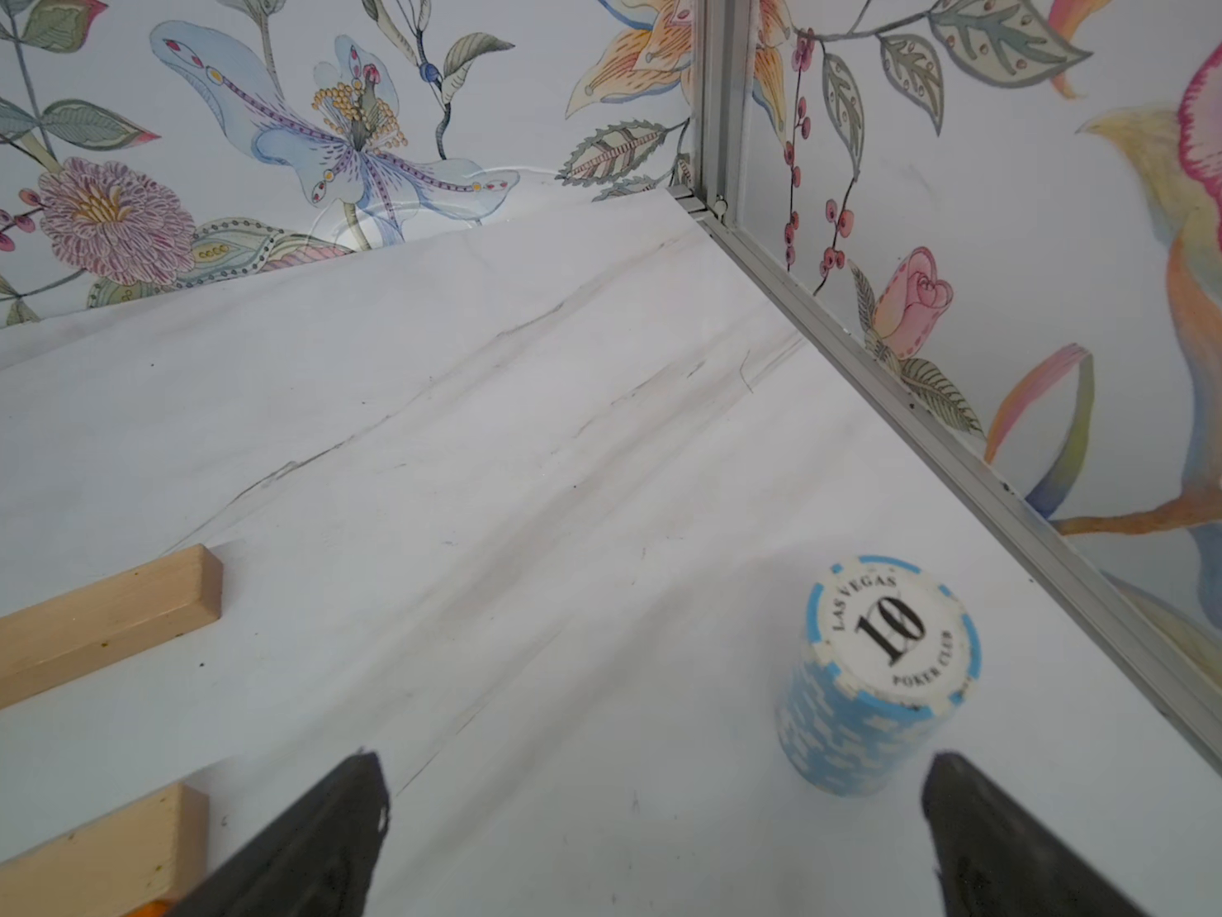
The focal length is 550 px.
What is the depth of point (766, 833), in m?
0.168
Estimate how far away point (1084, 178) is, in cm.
23.8
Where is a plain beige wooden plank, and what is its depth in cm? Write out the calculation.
Position in the image: (9, 658)
Edge pixels: (49, 601), (79, 676)
Apparent size = √((79 − 49)² + (676 − 601)²) = 81 px
Physical size ≈ 3.1 cm
Distance = focal length × physical size / apparent size = 550 × 3.1 / 81 = 21.0 cm
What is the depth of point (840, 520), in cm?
24.3
